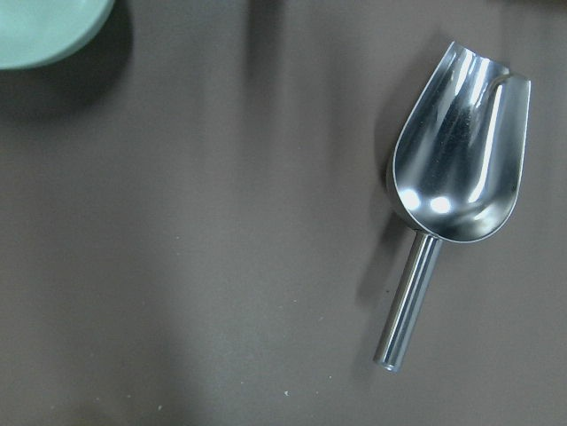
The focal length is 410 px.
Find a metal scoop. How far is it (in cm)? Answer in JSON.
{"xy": [457, 159], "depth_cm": 29.9}
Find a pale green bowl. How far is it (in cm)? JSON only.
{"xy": [42, 31], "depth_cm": 26.5}
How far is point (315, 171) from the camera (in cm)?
30.8
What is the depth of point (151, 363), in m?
0.308
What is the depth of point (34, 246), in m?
0.287
